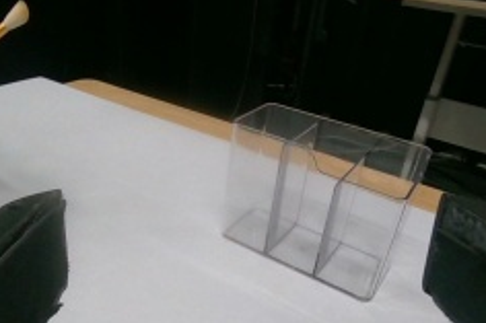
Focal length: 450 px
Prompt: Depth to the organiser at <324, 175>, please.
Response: 30 centimeters

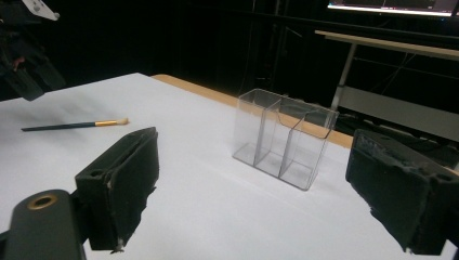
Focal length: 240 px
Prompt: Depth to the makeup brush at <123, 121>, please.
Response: 43 centimeters

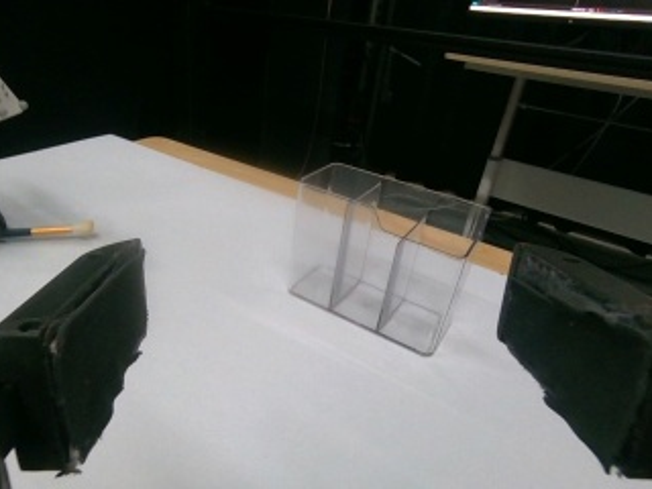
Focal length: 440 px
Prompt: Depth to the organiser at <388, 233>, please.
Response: 30 centimeters

